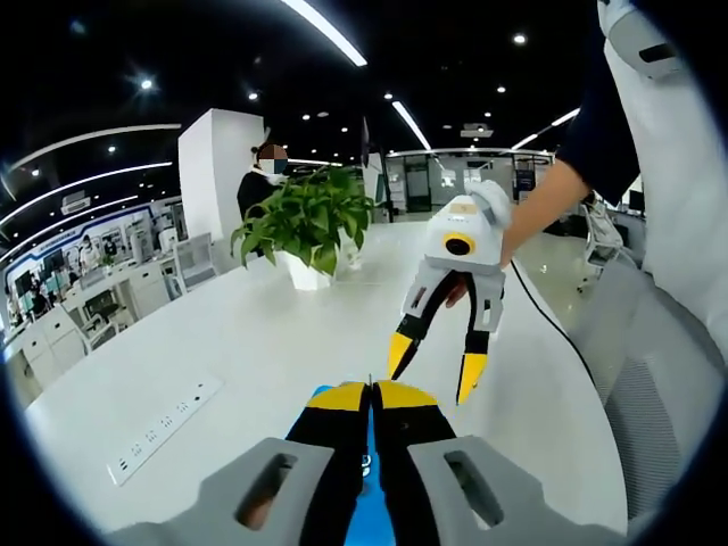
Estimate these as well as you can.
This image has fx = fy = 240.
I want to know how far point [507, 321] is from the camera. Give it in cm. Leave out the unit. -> 40.5
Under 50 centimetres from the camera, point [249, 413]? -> Yes
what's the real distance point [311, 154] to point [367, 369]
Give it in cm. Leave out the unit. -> 590.4
